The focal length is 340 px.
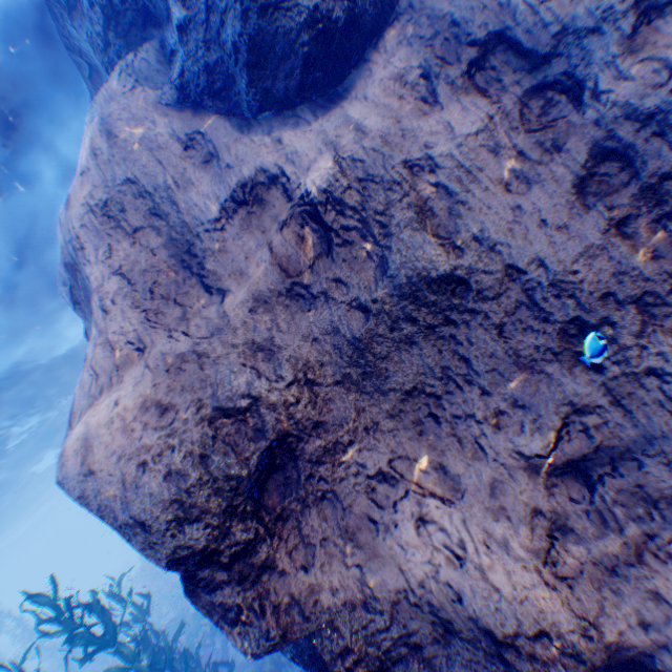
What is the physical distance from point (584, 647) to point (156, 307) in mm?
4855

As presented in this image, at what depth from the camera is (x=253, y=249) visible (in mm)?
3848

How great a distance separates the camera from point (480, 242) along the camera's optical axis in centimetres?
322

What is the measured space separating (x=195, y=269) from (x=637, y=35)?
4633 millimetres

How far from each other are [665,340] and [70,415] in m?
5.67

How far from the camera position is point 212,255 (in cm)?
399

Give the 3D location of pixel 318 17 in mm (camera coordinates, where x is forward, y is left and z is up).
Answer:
(3357, 173, 3184)

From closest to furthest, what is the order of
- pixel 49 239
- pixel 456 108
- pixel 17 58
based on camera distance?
pixel 456 108
pixel 17 58
pixel 49 239

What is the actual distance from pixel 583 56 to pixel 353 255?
2.70 metres

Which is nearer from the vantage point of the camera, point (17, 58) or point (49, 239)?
point (17, 58)

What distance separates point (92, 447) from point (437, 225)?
12.5 feet

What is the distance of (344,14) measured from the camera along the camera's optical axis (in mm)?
3469

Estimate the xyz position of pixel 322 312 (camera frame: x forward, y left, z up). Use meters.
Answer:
(3.55, 0.14, 0.25)

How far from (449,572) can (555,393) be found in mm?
1851

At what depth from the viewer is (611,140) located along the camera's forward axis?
2.89 m

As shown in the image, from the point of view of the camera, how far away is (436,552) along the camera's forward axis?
2943 mm

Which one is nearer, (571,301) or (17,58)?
(571,301)

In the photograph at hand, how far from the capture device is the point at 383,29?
3.87 metres

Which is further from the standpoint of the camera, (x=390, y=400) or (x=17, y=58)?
(x=17, y=58)

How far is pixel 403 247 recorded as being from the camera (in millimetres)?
3334

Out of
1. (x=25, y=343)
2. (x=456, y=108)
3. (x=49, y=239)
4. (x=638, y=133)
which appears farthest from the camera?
(x=25, y=343)

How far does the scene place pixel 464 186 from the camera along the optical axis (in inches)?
129

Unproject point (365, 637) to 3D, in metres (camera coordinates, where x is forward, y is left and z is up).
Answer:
(2.93, -0.26, -2.63)
